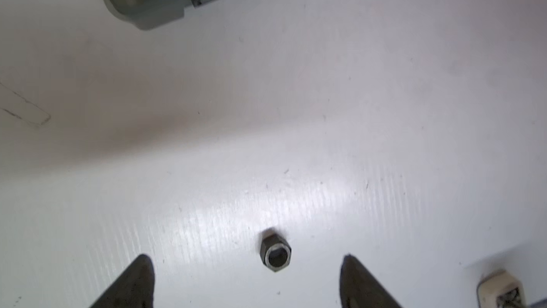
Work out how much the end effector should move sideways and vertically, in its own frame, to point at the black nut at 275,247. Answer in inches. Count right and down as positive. [0.8, 2.8]
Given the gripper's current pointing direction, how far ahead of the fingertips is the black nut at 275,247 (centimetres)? 6.6
